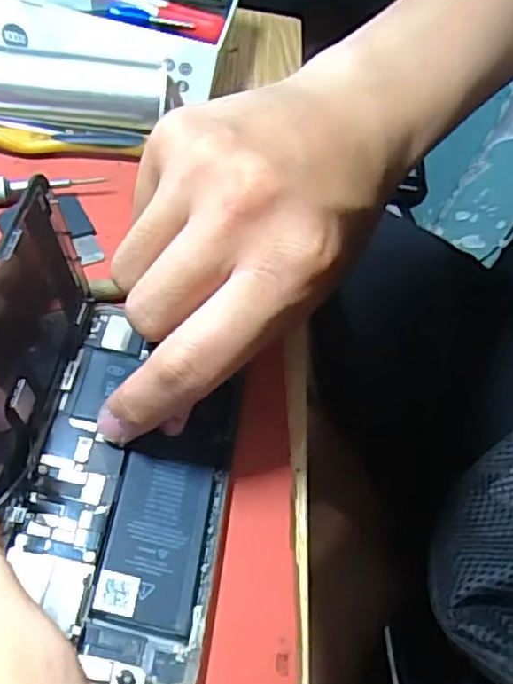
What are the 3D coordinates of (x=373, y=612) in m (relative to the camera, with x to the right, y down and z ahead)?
(0.077, 0.185, 0.466)

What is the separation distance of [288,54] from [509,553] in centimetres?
32.0

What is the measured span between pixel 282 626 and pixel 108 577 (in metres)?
0.059

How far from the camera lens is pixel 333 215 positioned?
20.5 centimetres

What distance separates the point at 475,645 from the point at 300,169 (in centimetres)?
21.8

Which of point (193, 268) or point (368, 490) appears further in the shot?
point (368, 490)

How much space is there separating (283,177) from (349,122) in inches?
2.17

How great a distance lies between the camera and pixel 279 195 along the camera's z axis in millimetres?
194

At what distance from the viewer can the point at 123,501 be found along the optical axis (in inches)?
8.71

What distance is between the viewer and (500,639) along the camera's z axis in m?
0.291

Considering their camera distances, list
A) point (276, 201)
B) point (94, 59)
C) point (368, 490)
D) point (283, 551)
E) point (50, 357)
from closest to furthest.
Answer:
point (276, 201) → point (283, 551) → point (50, 357) → point (94, 59) → point (368, 490)

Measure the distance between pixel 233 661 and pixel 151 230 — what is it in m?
0.139

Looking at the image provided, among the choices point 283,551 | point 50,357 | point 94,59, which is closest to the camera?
point 283,551

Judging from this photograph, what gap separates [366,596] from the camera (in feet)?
1.537

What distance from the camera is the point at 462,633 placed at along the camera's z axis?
302 mm

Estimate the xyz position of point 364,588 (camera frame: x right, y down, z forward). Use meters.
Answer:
(0.072, 0.171, 0.472)

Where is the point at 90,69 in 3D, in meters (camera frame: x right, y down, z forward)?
(-0.086, -0.140, 0.336)

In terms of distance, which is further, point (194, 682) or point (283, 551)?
point (283, 551)

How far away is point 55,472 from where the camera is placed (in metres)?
0.220

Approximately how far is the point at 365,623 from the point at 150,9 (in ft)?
1.350

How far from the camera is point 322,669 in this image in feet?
1.420

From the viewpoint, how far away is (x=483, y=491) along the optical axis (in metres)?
0.349

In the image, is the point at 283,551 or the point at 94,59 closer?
the point at 283,551
